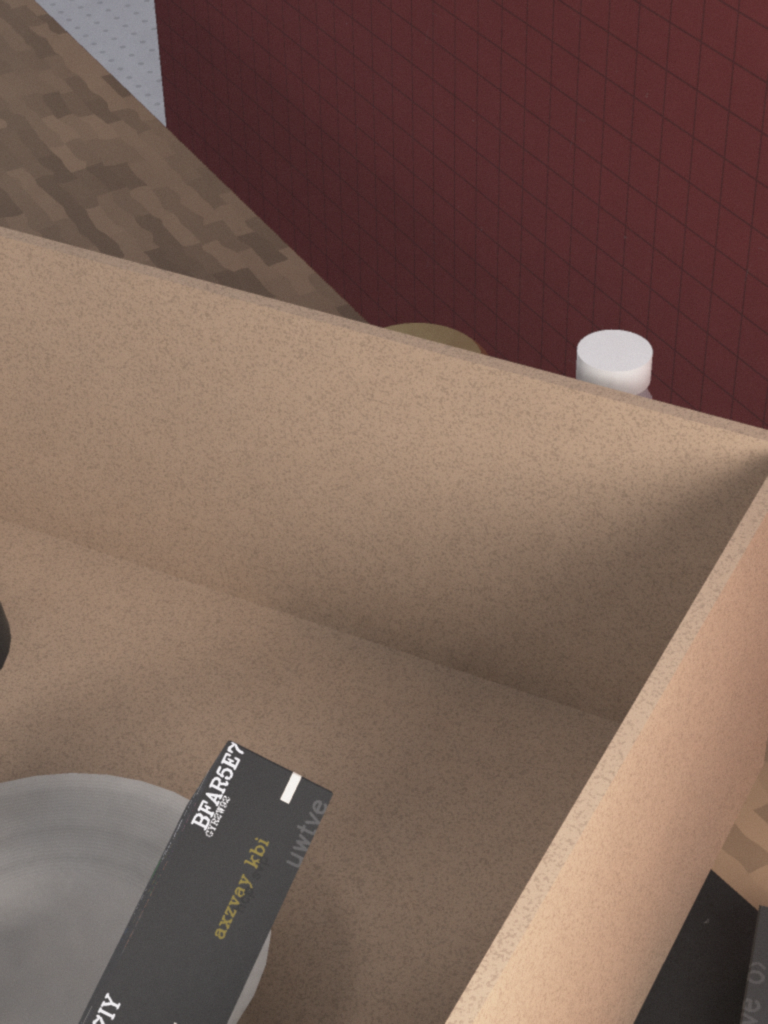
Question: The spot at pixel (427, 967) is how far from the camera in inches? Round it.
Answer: 30

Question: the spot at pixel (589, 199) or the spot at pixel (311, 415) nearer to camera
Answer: spot at pixel (311, 415)

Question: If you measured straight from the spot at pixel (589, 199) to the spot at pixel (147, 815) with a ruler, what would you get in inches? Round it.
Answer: 22

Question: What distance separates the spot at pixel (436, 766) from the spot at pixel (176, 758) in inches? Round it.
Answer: 4

